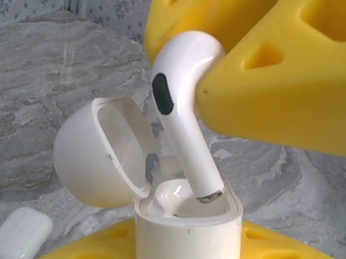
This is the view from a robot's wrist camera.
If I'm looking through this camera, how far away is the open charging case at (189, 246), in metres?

Roughly 0.058 metres from the viewpoint.

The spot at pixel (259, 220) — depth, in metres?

It's roughly 0.433 metres from the lens.

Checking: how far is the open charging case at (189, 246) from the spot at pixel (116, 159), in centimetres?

2.0 centimetres or so.

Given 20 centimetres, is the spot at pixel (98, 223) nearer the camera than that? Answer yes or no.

No

